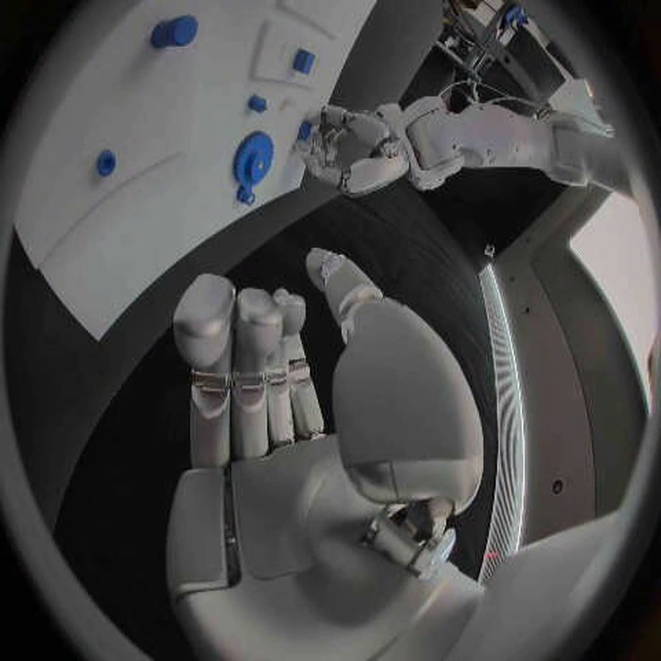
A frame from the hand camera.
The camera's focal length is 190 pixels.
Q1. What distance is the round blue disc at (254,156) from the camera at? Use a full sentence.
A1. The round blue disc at (254,156) lies at roughly 173 millimeters from the camera.

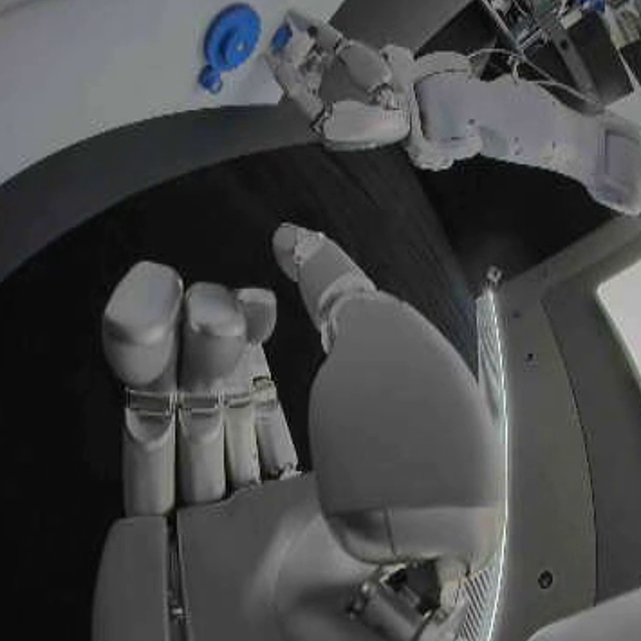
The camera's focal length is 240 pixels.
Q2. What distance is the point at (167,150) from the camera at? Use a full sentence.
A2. The point at (167,150) lies at roughly 239 millimeters from the camera.

